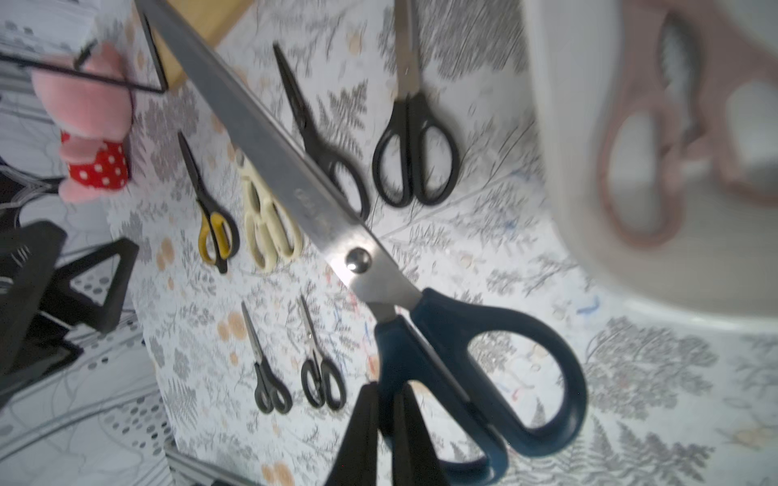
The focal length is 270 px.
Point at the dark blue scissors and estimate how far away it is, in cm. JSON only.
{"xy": [433, 360], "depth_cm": 8.8}
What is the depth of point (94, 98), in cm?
36.1
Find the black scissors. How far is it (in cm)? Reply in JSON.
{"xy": [328, 159], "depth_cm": 23.5}
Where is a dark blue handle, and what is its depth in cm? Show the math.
Position in the image: (449, 321)
Edges: (465, 303), (572, 440)
Size in pixels = √((572 - 465)² + (440 - 303)²) = 174 px
Physical size ≈ 5.5 cm
Depth = focal length × physical size / size in pixels = 270 × 5.5 / 174 = 8.5 cm
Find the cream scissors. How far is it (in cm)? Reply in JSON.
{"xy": [271, 245], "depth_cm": 29.3}
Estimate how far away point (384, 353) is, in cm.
8.6
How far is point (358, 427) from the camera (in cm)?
7.2
